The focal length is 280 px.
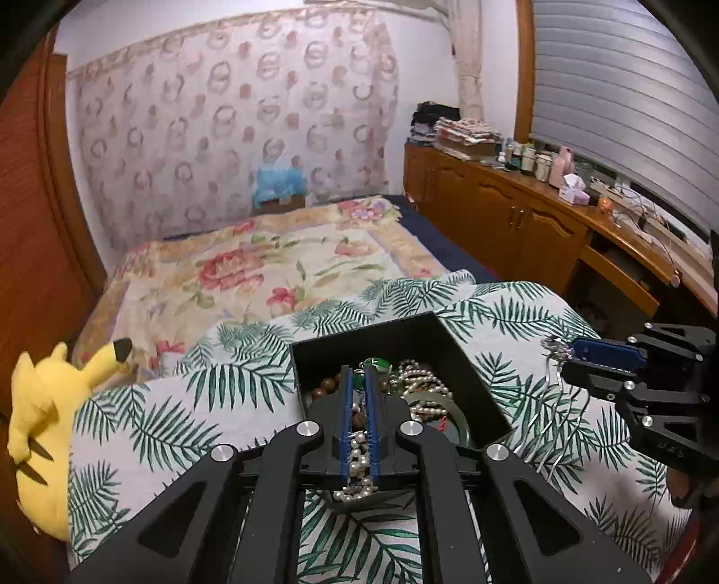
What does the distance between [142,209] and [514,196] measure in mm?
2323

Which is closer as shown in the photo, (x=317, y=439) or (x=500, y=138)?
(x=317, y=439)

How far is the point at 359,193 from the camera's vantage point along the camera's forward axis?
1980 millimetres

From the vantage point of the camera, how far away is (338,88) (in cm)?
144.7

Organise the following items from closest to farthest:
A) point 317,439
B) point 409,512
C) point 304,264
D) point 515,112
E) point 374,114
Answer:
1. point 317,439
2. point 409,512
3. point 304,264
4. point 515,112
5. point 374,114

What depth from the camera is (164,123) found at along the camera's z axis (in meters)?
1.143

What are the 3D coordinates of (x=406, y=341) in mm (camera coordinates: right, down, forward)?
(42, 32, 246)

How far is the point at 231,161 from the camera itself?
1.531m

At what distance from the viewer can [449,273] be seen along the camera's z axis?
0.884 m

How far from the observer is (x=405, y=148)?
191.7 cm

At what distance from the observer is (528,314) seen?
0.319 m

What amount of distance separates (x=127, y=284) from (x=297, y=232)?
2.469 ft

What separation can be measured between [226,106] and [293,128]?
1.640 feet

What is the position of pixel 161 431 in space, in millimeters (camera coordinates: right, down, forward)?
(-188, 120, 194)

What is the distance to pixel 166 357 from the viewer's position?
0.573 metres

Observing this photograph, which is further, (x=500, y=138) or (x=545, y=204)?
(x=500, y=138)

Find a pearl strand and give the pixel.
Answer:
(357, 454)

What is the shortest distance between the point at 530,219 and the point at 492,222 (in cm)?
27.5
